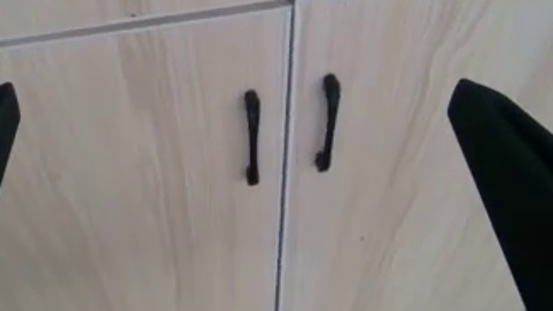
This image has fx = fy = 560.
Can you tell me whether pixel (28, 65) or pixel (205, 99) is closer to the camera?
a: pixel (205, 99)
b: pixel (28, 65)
b

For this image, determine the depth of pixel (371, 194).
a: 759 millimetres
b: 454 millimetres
a

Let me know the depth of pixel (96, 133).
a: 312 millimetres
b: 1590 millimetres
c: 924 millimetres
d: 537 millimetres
d

